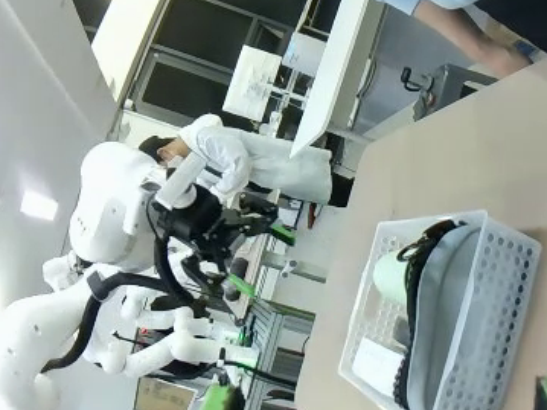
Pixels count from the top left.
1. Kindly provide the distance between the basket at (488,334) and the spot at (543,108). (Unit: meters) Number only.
0.31
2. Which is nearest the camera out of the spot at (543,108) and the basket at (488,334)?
basket at (488,334)
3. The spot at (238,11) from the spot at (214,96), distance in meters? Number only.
0.82
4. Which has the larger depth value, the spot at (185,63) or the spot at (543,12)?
spot at (185,63)
